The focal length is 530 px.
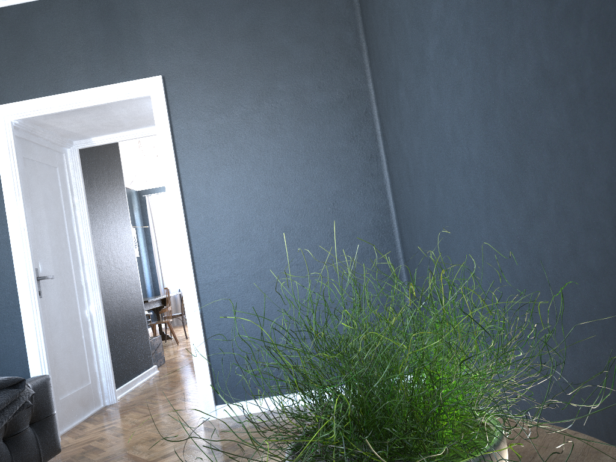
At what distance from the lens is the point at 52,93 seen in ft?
11.7

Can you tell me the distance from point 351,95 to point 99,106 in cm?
179

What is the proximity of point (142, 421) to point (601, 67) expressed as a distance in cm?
362

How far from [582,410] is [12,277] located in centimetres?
353

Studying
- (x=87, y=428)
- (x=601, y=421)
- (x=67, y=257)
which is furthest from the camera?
(x=67, y=257)

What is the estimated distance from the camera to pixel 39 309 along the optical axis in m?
3.55

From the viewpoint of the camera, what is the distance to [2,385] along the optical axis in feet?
7.51

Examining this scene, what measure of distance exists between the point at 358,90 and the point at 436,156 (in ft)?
5.28

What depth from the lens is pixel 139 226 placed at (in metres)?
11.1

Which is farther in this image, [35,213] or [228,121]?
[35,213]

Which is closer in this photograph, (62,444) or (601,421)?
(601,421)

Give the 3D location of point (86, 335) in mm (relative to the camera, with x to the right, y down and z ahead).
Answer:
(-1794, 778, 4329)

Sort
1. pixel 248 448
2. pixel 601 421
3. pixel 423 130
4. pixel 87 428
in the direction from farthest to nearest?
pixel 87 428
pixel 248 448
pixel 423 130
pixel 601 421

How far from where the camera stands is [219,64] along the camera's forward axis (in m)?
3.54

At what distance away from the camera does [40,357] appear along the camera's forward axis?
11.5ft

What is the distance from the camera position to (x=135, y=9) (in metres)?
3.57

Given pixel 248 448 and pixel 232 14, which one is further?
pixel 232 14

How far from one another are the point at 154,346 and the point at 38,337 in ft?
8.16

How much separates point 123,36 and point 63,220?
158 centimetres

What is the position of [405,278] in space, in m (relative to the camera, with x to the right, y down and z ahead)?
(0.63, 0.25, 3.44)

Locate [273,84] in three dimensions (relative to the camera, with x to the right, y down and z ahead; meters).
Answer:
(-0.23, -1.02, 3.52)

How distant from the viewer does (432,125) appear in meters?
2.00

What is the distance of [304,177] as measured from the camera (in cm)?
349
